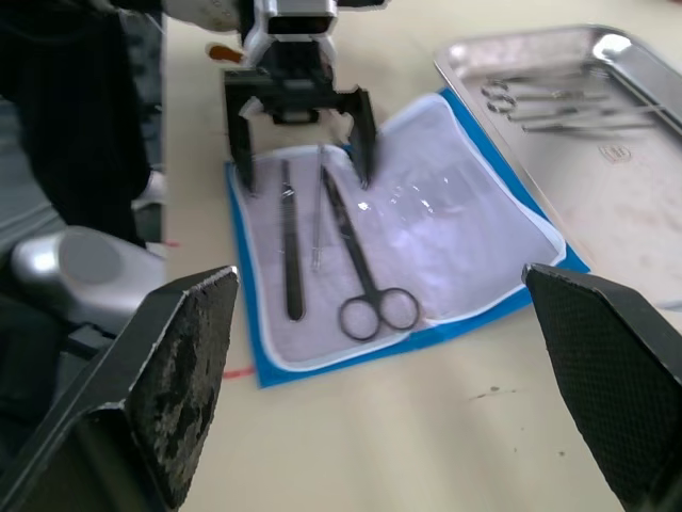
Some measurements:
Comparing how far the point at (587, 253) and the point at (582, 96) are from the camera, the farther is the point at (582, 96).
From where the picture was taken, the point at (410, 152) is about 27.6 cm away.
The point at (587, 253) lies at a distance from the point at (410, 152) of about 12.4 cm.
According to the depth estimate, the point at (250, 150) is 26.7 cm from the camera.
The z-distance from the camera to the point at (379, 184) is 26.8 cm.
